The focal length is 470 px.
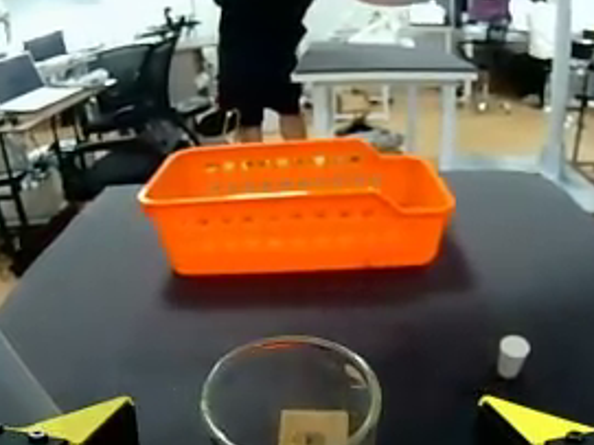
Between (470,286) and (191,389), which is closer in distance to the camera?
(191,389)

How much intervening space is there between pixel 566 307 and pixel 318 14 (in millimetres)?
4939

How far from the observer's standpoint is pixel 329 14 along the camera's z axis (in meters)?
4.705

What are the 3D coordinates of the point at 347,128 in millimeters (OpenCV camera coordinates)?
(289, -542, 2630)

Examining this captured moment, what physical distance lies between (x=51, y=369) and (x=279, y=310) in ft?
0.675

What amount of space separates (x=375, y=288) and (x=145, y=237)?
281 mm

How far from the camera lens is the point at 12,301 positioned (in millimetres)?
426

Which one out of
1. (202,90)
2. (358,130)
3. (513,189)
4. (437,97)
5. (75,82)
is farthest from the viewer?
(437,97)

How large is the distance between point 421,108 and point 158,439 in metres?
4.135

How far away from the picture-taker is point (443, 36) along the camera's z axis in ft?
14.656

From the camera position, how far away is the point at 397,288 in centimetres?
41.7

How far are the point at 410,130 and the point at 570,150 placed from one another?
1.293m

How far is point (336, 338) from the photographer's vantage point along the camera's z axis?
1.186ft

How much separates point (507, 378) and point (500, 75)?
486.8cm

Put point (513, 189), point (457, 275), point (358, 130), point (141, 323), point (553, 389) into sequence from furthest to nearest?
point (358, 130), point (513, 189), point (457, 275), point (141, 323), point (553, 389)

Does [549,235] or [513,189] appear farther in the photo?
[513,189]

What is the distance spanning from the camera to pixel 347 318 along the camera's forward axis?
0.382 meters

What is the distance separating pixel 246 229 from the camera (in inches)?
16.60

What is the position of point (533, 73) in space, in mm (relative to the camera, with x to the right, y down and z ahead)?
(2482, -1586, 4278)

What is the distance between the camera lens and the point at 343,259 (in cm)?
44.1

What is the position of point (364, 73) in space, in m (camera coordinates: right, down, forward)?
(0.246, -0.543, 1.622)

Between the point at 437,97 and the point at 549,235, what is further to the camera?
the point at 437,97

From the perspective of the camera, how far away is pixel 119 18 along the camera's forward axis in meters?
4.829
